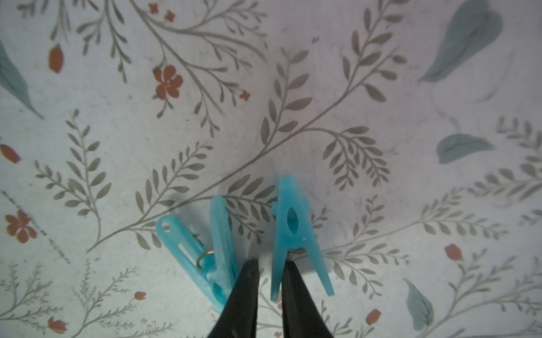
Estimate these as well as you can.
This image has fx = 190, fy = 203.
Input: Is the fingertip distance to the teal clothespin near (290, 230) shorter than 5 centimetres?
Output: yes
